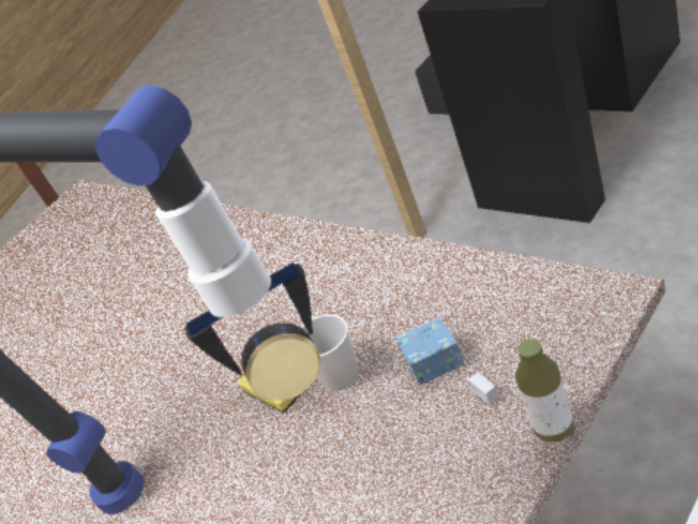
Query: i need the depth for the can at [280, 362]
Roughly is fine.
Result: approximately 0.9 meters
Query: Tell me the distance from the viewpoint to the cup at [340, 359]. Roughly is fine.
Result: approximately 1.3 meters
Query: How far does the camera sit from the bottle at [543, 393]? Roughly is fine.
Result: approximately 1.1 meters
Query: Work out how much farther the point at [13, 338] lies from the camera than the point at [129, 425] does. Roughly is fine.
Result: approximately 0.3 meters
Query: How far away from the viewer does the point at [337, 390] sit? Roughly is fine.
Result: approximately 1.3 meters
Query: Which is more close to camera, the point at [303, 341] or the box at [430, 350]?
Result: the point at [303, 341]
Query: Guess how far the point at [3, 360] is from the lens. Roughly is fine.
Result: approximately 1.1 meters
